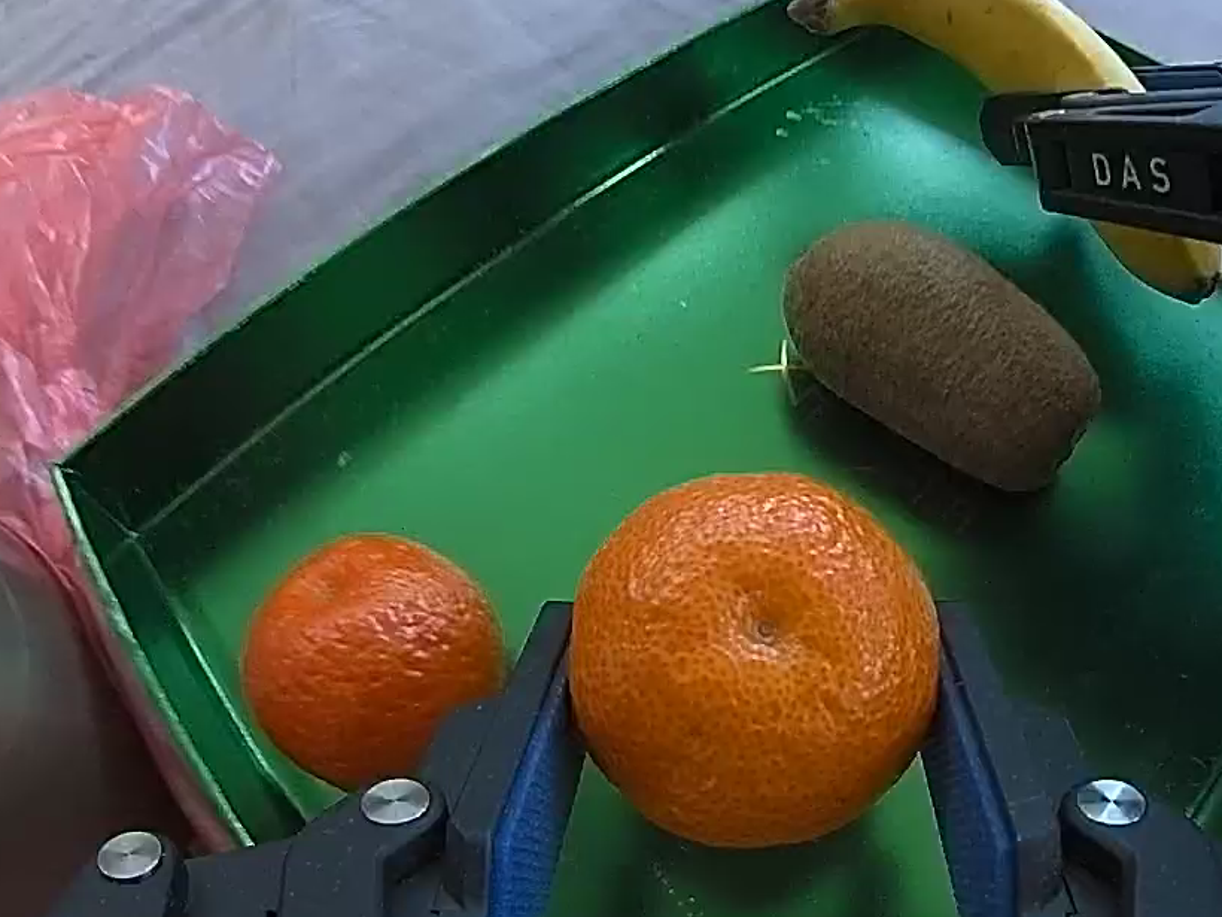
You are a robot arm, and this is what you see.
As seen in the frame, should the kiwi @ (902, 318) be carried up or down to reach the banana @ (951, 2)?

up

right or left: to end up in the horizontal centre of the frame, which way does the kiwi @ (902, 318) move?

left

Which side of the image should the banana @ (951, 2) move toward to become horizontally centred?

left

